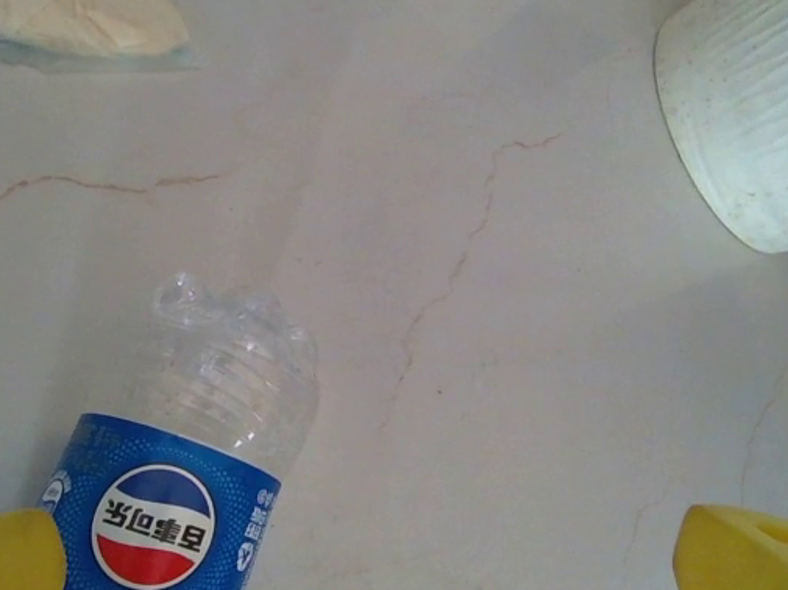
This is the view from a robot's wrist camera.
The gap between the jaw tips and the blue label at column 178, row 515 is about 61mm.
